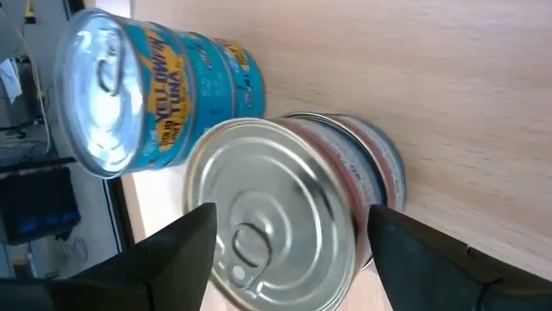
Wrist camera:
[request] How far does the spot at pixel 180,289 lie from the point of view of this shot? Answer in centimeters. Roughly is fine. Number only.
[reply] 7
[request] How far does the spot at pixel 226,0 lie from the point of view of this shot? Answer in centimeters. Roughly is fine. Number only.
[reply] 23
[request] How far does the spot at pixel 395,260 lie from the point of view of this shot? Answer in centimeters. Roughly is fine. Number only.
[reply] 9
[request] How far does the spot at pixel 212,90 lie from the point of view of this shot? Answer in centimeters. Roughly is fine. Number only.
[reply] 18
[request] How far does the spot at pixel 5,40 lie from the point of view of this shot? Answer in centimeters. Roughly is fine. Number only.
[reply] 303
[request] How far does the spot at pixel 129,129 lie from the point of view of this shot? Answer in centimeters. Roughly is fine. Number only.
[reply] 15
